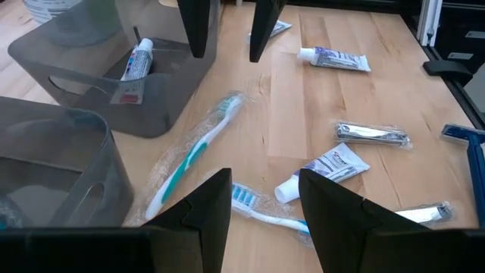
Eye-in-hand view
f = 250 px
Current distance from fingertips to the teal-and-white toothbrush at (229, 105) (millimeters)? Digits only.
176
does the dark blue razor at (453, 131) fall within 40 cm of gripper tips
Yes
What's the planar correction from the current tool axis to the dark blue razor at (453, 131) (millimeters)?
right 217 / down 27
